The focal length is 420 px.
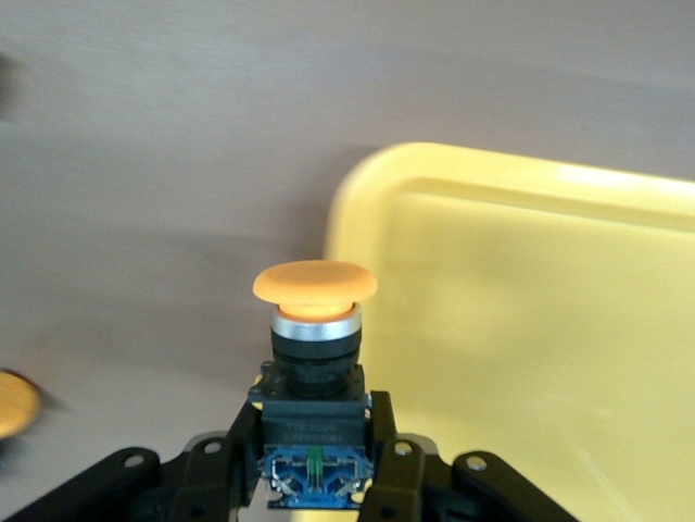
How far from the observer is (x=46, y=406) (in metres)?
0.246

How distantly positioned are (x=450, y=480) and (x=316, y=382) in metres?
0.048

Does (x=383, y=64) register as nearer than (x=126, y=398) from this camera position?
Yes

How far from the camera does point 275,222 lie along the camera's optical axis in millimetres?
213

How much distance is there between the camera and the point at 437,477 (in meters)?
0.111

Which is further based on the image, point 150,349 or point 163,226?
point 150,349

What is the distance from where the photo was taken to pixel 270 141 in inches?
7.93

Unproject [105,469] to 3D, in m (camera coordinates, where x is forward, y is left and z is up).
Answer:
(0.106, 0.062, -0.053)

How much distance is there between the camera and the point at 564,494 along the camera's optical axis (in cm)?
26.1

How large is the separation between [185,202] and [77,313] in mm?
90

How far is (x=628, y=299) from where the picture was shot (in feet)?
0.730

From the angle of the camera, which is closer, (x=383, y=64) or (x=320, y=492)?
(x=320, y=492)

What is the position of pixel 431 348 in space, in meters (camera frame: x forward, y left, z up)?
(0.232, -0.045, -0.047)

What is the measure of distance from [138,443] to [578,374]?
0.262 meters

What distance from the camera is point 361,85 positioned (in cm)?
19.4

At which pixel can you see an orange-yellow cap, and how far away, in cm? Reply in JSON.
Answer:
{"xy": [316, 286], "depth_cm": 13.2}

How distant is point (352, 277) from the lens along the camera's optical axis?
0.141 metres

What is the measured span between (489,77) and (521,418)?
0.187m
